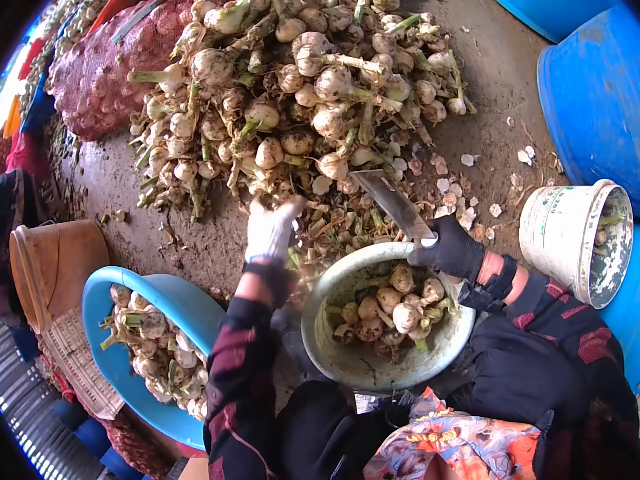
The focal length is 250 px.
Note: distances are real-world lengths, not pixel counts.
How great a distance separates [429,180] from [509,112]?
0.296m

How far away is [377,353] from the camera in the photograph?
0.501 metres

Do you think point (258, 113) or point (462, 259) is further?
point (258, 113)

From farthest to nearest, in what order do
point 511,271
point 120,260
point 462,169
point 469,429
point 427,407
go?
point 120,260 > point 462,169 > point 427,407 > point 511,271 > point 469,429

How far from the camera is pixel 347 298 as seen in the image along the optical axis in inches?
19.96

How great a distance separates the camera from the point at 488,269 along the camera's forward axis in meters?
0.250

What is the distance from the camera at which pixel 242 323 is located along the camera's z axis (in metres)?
0.298

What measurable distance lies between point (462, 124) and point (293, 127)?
36.3 centimetres

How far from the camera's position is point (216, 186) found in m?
0.502

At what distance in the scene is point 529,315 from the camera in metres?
0.209

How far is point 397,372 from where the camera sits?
0.469 metres

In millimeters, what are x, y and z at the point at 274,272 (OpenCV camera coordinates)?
(-68, 48, 358)

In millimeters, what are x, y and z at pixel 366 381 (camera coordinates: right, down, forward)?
(94, 301, 453)

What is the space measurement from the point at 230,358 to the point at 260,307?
3.39 inches

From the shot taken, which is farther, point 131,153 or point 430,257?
point 131,153

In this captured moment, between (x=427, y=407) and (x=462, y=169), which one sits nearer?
(x=427, y=407)

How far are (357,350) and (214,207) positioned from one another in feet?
1.506

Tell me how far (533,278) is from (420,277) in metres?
0.267

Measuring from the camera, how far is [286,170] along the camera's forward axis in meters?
0.442

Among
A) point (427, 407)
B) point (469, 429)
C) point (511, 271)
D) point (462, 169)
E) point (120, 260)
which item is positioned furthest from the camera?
point (120, 260)

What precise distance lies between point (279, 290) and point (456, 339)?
1.206 ft

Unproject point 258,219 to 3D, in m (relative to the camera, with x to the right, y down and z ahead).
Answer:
(-0.097, -0.033, 0.376)

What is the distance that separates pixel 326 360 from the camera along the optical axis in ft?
1.446
